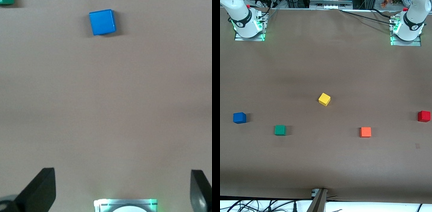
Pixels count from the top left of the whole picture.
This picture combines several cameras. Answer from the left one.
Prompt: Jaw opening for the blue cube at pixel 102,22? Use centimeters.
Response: Edge to edge, the blue cube at pixel 102,22 spans 5 cm.

